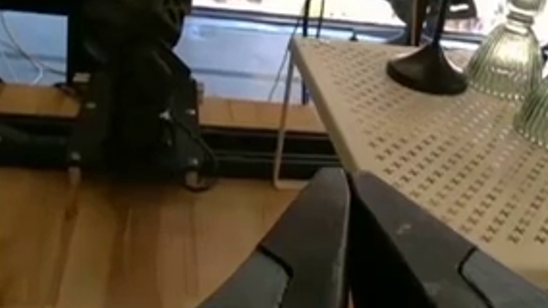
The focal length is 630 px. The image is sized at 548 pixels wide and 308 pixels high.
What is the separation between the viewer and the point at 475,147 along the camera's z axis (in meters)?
0.414

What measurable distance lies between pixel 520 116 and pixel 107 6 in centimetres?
36.1

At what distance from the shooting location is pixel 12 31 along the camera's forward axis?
8.653ft

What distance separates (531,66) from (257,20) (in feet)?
9.723

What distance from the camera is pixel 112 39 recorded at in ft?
1.817

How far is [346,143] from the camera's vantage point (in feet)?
1.295

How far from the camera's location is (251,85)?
8.683 feet

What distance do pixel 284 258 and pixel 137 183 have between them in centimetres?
54.0

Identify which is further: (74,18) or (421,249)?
(74,18)

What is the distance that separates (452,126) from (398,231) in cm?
37.4

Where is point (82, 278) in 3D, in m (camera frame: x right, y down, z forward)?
(-0.141, 0.091, 0.480)

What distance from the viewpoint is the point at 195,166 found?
60.3cm

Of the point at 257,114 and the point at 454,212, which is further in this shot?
the point at 257,114

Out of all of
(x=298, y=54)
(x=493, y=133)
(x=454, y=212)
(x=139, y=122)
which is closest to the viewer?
(x=454, y=212)

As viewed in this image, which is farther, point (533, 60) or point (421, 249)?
point (533, 60)

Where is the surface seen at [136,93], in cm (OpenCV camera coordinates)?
(-12.8, -5.8, 58.5)

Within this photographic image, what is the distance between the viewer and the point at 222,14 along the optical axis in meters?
3.308

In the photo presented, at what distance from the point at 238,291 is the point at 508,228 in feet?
0.973

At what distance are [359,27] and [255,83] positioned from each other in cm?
97.0

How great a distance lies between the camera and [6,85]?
72.1cm

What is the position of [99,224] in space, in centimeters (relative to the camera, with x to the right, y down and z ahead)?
(-14.6, 5.8, 53.9)

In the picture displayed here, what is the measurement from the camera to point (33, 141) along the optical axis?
59.2cm

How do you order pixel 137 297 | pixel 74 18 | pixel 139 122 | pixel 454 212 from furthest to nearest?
pixel 74 18 → pixel 139 122 → pixel 137 297 → pixel 454 212
